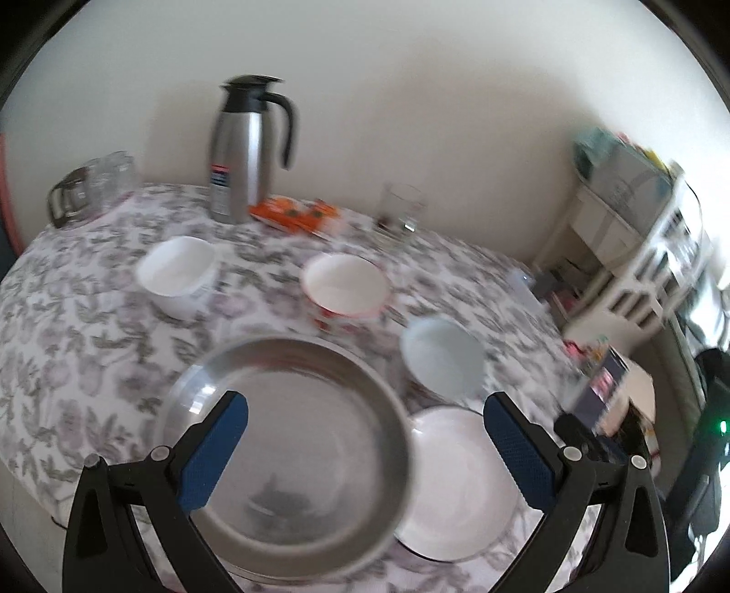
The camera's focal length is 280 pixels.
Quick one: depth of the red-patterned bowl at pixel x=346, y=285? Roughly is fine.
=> 0.40 m
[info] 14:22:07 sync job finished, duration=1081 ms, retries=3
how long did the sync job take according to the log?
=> 1081 ms
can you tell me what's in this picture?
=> a robot gripper is over a flower-patterned table with a big round metal dish, a white plate, some bowls, a tall steel jug, an orange packet and some glassware, with a white chair off to the right.
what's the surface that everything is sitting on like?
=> it's a table covered with a white and grey floral cloth.
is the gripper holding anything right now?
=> no, the gripper's jaws are open and don't seem to be holding anything.
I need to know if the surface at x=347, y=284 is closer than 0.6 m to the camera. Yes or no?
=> yes
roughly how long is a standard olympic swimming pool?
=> an olympic swimming pool is 50 metres long.
